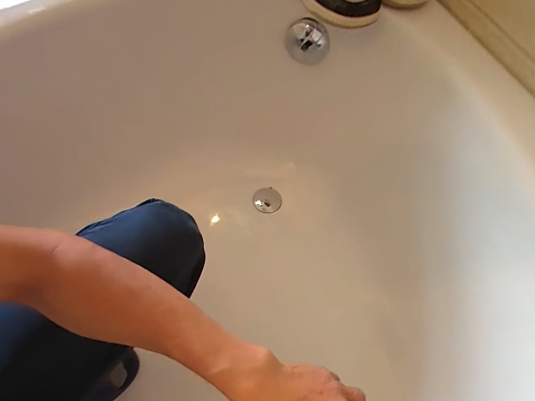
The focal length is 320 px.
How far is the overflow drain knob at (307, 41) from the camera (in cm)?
56.5
